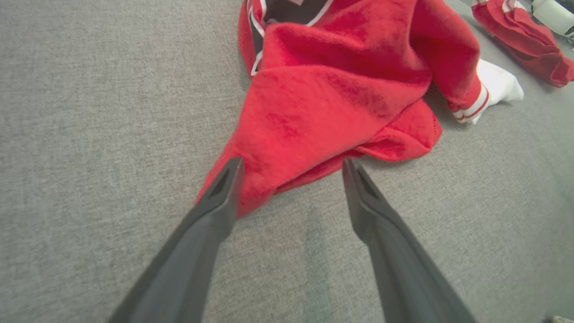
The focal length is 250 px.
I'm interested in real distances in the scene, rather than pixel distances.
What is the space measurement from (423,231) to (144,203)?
0.146 metres

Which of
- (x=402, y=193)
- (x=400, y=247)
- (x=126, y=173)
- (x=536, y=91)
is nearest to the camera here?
(x=400, y=247)

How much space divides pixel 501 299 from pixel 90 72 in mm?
265

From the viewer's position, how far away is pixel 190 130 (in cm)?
12.5

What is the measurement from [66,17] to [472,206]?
28.1 cm

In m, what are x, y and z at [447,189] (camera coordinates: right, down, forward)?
(0.107, 0.019, 0.162)

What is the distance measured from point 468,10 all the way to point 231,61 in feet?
1.495

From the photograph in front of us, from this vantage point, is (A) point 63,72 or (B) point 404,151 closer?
(A) point 63,72

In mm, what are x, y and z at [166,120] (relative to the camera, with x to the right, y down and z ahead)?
(-61, -21, 123)

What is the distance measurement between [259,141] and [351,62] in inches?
3.03

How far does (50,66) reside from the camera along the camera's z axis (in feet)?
0.380

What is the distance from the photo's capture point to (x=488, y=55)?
0.305m

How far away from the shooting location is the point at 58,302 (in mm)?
81

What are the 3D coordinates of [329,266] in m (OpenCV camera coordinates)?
(0.021, 0.051, 0.121)

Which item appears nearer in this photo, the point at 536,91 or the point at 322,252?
the point at 322,252

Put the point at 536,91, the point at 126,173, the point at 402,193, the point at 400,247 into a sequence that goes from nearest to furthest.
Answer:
1. the point at 400,247
2. the point at 126,173
3. the point at 402,193
4. the point at 536,91

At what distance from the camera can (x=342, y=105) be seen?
0.132m

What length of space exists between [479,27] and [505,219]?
339 millimetres

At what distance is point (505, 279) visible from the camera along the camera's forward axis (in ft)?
0.492

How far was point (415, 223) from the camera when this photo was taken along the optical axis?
0.143m

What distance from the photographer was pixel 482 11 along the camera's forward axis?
0.334 meters

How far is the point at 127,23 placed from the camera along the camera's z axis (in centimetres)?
14.6

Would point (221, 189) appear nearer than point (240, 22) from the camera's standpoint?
Yes
